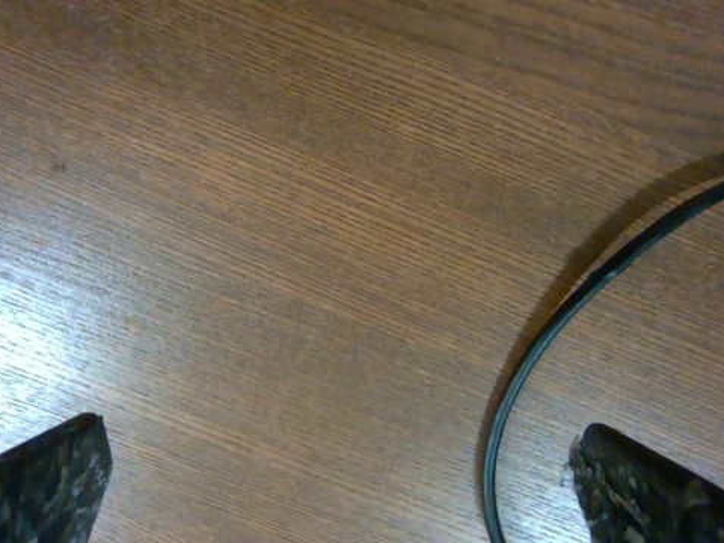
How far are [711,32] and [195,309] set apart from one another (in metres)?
0.214

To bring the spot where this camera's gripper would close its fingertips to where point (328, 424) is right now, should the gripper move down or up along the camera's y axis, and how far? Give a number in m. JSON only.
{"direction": "down", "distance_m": 0.028}

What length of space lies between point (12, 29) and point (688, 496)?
25.2 cm

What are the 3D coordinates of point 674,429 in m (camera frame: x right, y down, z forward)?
(0.120, 0.061, 0.189)

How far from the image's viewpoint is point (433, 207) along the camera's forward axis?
185 mm

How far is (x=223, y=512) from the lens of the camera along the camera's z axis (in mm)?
207

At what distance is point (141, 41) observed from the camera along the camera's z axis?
0.606 ft

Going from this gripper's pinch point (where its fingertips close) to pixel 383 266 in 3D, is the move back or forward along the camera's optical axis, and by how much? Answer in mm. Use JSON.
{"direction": "forward", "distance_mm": 94}

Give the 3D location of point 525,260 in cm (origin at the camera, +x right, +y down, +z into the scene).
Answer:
(6.1, -0.4, 18.5)

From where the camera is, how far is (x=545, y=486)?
0.195 metres

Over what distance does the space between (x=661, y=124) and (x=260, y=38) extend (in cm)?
14.9

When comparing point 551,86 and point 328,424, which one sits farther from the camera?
point 328,424

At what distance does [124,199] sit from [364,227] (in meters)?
0.097

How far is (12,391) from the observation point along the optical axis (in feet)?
0.681

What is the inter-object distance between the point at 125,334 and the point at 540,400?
16.9cm

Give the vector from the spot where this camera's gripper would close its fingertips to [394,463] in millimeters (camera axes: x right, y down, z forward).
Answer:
(16, 44, 104)

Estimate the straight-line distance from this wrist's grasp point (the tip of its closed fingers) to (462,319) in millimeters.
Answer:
104

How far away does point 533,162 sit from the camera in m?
0.180

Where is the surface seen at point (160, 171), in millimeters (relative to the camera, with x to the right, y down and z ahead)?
(-79, -39, 191)

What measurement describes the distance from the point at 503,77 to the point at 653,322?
0.107 m

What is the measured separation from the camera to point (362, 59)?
180 millimetres

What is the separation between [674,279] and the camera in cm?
18.2

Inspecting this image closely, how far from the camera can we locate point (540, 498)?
0.644 ft
